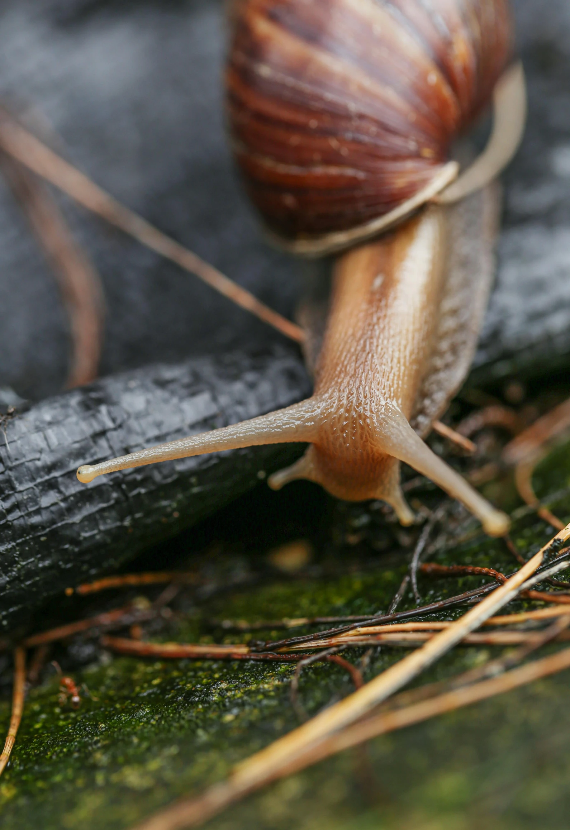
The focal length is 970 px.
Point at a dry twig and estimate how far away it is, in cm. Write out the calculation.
Location: (133, 581)
Endpoints: (65, 589), (196, 574)
Apparent size = sqrt((196 - 65)**2 + (589 - 574)**2) = 132 px
Real size ~ 1.5 cm
Distance = focal length * real size / apparent size = 970 * 1.5 / 132 = 11.0 cm
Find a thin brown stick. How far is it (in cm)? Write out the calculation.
Location: (190, 650)
Endpoints: (100, 642), (311, 656)
Apparent size = sqrt((311 - 100)**2 + (656 - 642)**2) = 211 px
Real size ~ 2.1 cm
Distance = focal length * real size / apparent size = 970 * 2.1 / 211 = 9.7 cm
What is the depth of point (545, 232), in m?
0.127
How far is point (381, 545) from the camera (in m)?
0.110
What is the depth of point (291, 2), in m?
0.113
